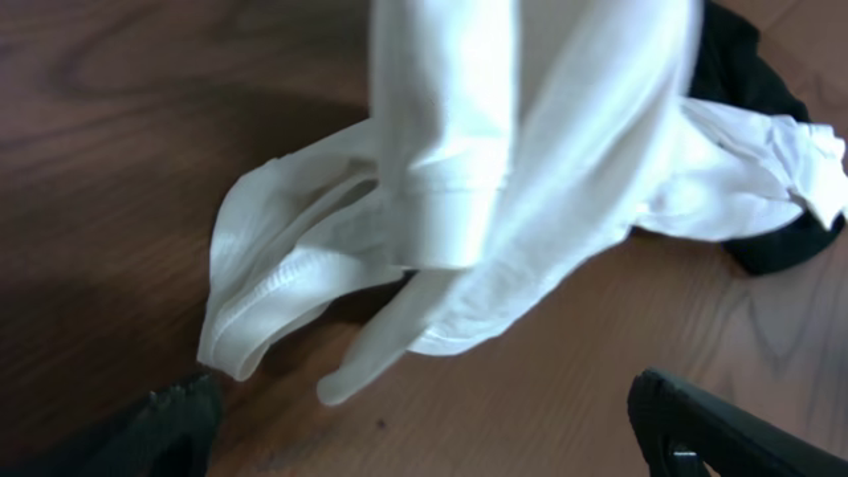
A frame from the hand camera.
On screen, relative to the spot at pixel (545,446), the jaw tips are higher.
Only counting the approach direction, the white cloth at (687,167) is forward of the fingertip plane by 10 inches.
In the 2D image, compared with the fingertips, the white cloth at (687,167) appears higher.
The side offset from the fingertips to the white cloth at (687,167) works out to 8 inches right.
